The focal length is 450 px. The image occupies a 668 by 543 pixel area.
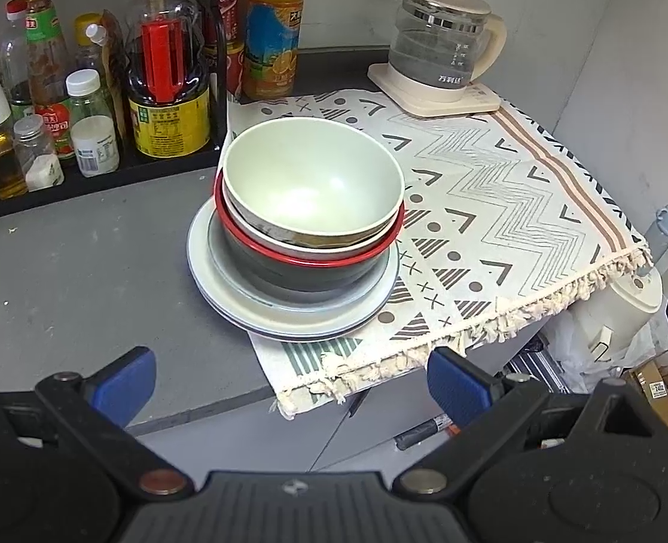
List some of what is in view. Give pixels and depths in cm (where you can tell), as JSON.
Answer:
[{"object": "orange juice bottle", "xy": [274, 8], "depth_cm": 52.7}, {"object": "pale green bowl", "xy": [313, 185], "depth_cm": 43.2}, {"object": "glass kettle", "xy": [445, 44]}, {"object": "patterned cloth", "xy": [508, 217], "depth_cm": 57.0}, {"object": "red-rimmed black bowl", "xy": [298, 265], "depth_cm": 33.4}]

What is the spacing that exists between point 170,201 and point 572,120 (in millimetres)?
1262

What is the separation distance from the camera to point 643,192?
41.91 inches

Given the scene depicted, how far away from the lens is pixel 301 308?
0.371 meters

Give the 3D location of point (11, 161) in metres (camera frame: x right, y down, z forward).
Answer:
(-0.375, -0.126, 0.408)

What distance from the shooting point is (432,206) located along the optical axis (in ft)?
1.806

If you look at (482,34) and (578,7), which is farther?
(578,7)

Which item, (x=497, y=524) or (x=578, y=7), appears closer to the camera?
(x=497, y=524)

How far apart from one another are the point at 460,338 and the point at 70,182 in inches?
18.87

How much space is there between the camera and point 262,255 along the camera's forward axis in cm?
33.6

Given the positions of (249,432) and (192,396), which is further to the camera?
(249,432)

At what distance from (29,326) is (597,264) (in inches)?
27.91

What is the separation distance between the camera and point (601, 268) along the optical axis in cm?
56.4

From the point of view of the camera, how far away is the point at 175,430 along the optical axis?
1.222 feet

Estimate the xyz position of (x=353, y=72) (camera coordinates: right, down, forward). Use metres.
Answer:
(0.040, -0.352, 0.736)

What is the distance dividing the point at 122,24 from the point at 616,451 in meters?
0.648

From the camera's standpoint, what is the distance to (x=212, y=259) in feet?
1.280

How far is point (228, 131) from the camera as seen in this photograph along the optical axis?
1.684ft
